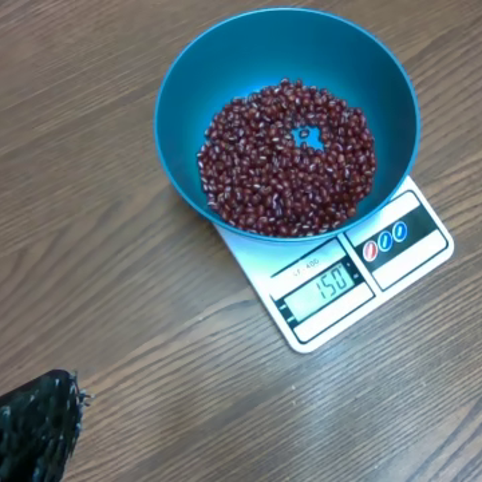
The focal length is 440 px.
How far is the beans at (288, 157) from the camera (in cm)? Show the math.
True size ≈ 13.3 cm
Opposite edges: (198, 157), (375, 157)
Size in the image = 375 − 198 = 177 px
Distance = focal length × true size ÷ size in the image = 440 × 13.3 ÷ 177 = 33.1 cm
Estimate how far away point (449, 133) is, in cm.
38.9
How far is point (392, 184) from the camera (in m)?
0.28
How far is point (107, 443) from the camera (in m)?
0.31
